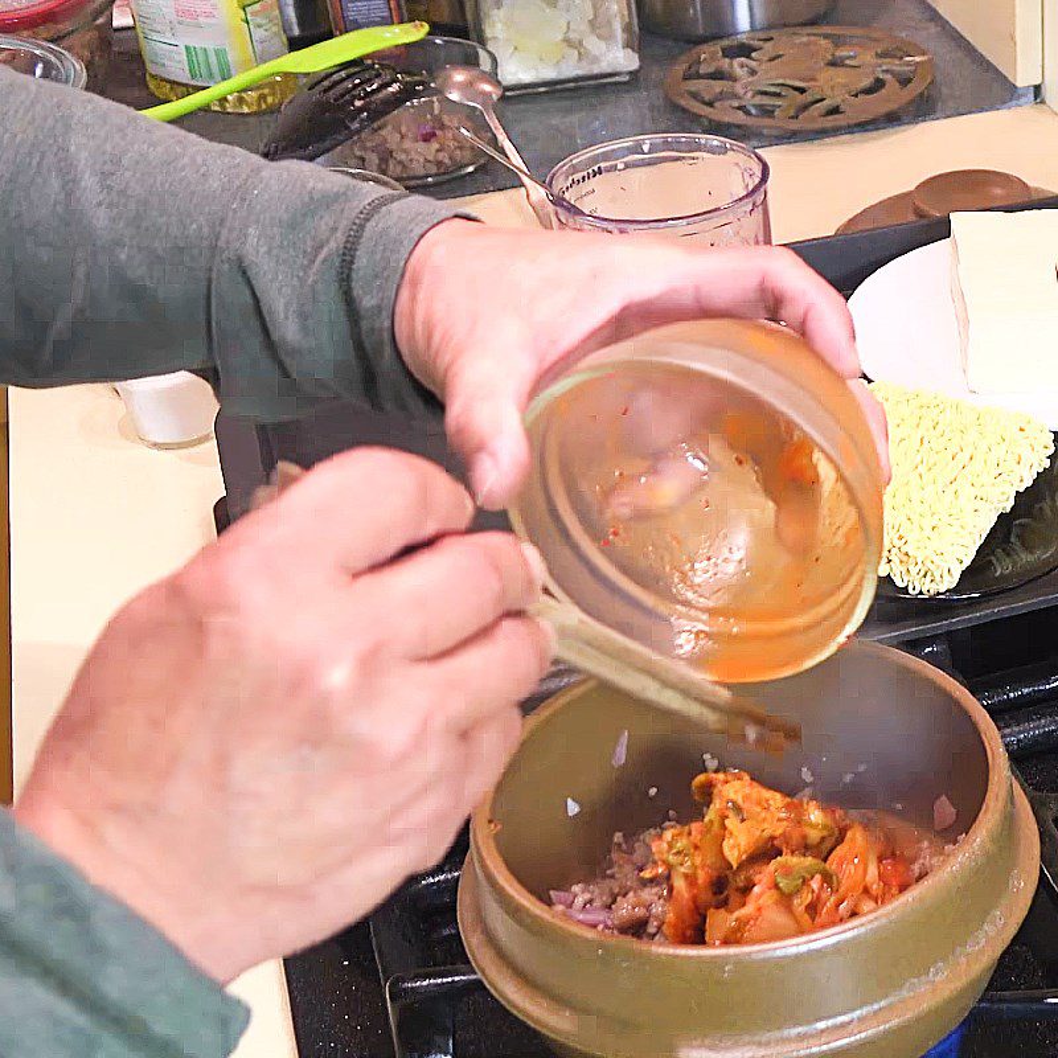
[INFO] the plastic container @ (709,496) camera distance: 75.2 centimetres
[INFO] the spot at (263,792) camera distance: 63.0 centimetres
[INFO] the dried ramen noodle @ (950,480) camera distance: 88.6 centimetres
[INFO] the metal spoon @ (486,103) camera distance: 118.3 centimetres
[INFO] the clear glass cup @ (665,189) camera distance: 110.5 centimetres
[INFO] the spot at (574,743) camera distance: 79.6 centimetres
